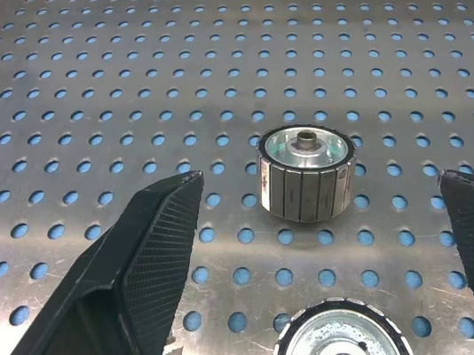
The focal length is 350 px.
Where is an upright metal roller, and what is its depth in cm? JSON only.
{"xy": [306, 173], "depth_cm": 12.8}
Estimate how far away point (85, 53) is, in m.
0.234
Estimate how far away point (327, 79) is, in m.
0.209
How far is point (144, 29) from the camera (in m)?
0.247
